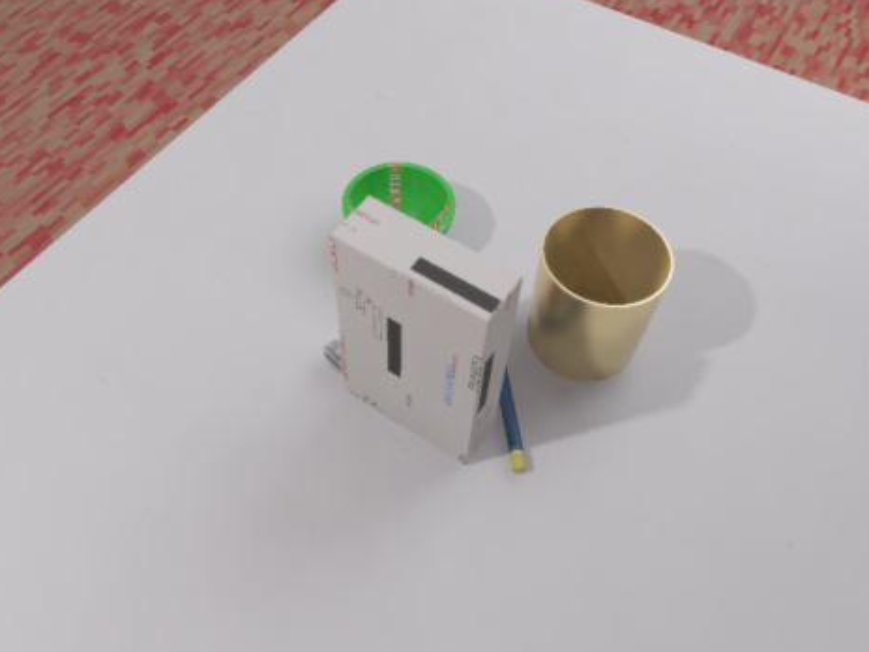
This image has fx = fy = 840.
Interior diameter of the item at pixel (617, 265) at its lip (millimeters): 79
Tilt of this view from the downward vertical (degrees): 35
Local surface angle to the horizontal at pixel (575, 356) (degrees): 88
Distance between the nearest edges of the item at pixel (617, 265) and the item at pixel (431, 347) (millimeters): 58
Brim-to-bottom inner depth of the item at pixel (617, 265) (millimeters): 84
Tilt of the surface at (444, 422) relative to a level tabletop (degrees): 90
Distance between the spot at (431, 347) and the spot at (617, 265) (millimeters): 190
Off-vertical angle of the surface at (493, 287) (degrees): 90
